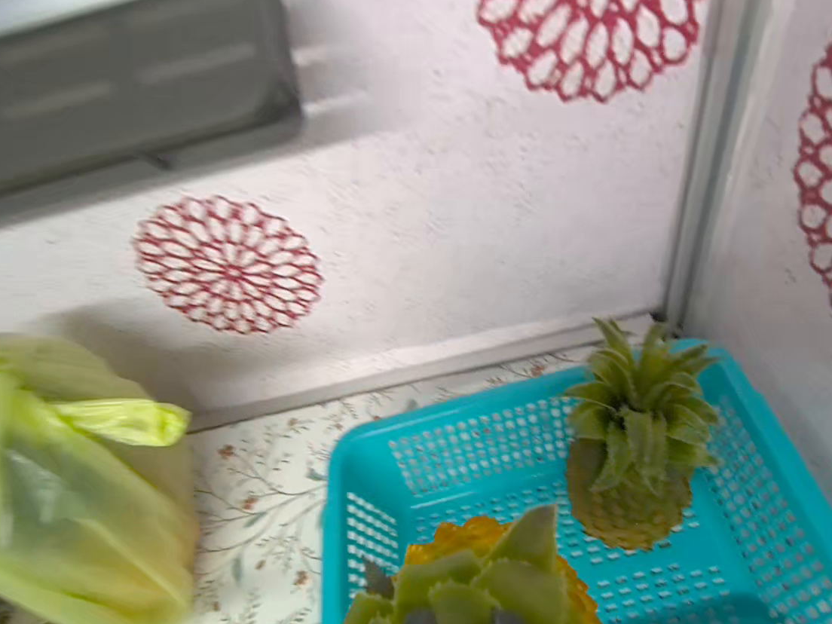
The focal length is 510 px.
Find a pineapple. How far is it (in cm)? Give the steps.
Position in the image: (644, 420)
Endpoints: (575, 434), (710, 434)
Size in pixels = 710 - 575 = 135 px
Real size ≈ 8.7 cm
Depth = focal length · real size / size in pixels = 510 · 8.7 / 135 = 32.9 cm
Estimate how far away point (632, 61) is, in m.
0.403
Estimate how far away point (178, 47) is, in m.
0.313
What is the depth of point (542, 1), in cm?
36.5
